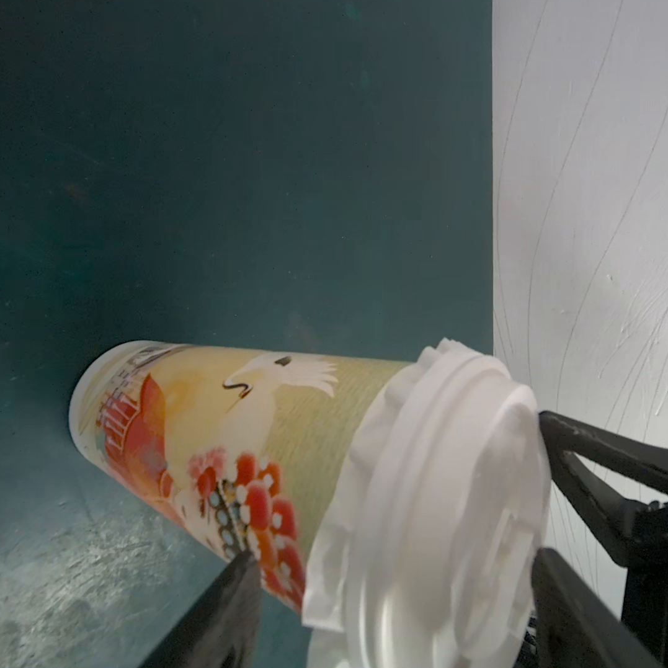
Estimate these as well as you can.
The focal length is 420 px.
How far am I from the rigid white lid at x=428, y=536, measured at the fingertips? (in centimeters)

1.7cm

